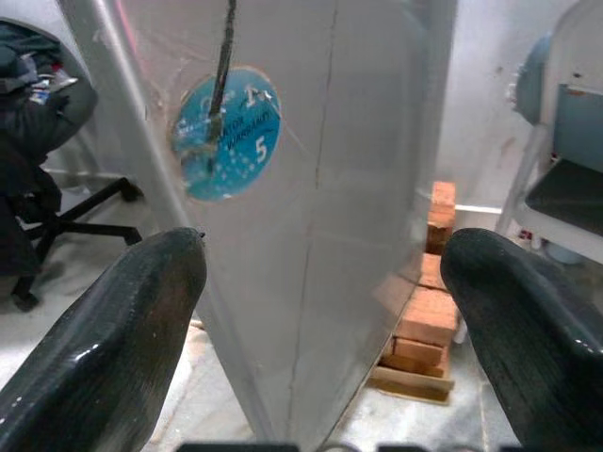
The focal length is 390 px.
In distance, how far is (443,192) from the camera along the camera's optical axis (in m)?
0.997

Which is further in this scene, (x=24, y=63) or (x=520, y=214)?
(x=24, y=63)

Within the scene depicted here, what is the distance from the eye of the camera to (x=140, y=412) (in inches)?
2.72

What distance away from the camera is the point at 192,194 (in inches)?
8.53

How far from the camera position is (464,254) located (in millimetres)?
90

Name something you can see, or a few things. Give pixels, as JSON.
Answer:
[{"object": "round blue sticker", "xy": [226, 131]}]

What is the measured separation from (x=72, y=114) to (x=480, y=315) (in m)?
1.189

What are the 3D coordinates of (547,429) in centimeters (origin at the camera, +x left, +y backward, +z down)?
(-4.2, -6.6, 3.5)

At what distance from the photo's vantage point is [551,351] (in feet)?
0.209

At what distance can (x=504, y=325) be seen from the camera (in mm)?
76

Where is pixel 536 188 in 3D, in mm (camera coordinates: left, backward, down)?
(-404, -662, -60)

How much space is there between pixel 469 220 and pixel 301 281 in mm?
901

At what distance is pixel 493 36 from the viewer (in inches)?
32.19

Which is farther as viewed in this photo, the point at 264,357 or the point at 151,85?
the point at 264,357

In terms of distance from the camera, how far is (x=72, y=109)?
40.84 inches

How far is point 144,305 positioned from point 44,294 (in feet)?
4.334

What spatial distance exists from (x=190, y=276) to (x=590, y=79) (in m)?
0.623

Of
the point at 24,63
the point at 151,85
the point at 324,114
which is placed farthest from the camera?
the point at 24,63
